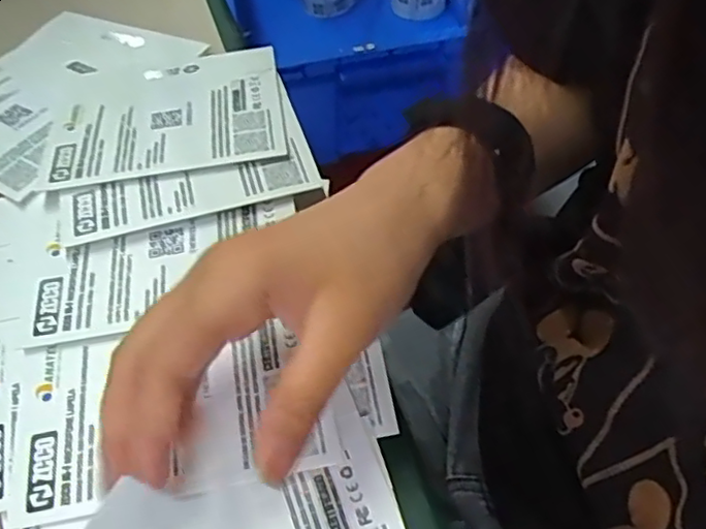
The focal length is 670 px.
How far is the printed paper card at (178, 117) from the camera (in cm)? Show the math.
Edge pixels: (49, 136), (280, 100)
Real size ≈ 12.6 cm
Size in the image = √((280 - 49)² + (136 - 100)²) = 234 px
Depth = focal length · real size / size in the image = 670 · 12.6 / 234 = 36.1 cm
